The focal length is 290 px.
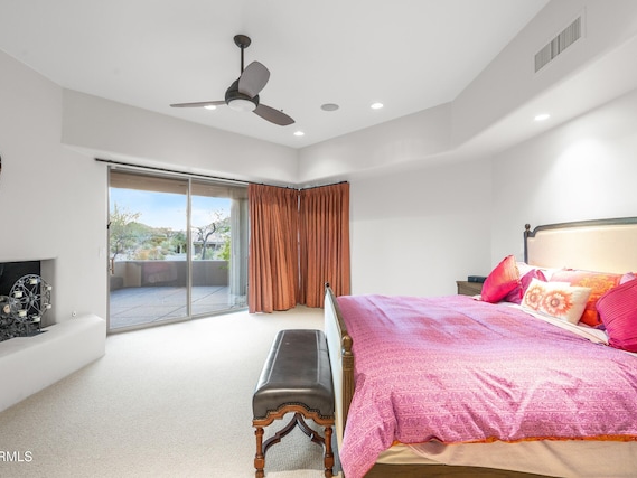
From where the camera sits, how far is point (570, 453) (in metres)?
1.23

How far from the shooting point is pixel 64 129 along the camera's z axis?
3.05m

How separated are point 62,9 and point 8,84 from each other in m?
1.08

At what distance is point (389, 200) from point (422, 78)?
1.96 metres

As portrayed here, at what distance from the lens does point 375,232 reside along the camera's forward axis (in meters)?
4.79

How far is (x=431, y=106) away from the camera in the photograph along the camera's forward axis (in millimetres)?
3585

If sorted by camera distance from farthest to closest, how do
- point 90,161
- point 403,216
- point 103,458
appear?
point 403,216 → point 90,161 → point 103,458

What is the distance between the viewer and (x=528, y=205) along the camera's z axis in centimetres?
313

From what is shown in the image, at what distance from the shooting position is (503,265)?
2729 millimetres

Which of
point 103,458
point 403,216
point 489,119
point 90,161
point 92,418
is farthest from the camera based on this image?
point 403,216

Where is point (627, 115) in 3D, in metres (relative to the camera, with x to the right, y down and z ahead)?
(2.25, -0.90, 2.18)

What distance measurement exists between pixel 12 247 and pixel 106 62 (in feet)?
6.23

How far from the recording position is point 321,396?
62.0 inches

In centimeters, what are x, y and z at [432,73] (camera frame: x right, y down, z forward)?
(111, -162, 288)

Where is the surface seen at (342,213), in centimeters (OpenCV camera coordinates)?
(40, -45, 505)

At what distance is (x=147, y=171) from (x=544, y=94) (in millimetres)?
4444

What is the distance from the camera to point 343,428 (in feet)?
4.52

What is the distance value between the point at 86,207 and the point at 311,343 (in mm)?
3176

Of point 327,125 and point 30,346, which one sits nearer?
point 30,346

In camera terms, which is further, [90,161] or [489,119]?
[90,161]

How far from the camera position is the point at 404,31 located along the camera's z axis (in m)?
2.31

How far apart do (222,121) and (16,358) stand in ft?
10.7

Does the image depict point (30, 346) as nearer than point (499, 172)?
Yes
